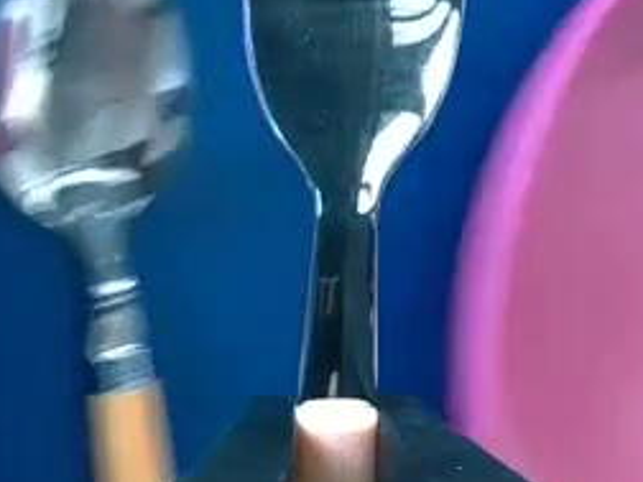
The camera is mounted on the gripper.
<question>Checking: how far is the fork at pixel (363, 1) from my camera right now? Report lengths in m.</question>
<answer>0.099 m</answer>
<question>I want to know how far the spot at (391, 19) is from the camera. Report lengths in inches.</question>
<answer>3.9 in</answer>
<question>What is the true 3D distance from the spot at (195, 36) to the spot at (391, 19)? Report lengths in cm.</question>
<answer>10.4 cm</answer>
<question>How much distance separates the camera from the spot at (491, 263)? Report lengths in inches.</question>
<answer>8.1 in</answer>
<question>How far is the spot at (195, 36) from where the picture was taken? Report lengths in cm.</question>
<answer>19.4 cm</answer>
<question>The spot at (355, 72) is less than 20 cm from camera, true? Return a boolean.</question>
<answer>true</answer>
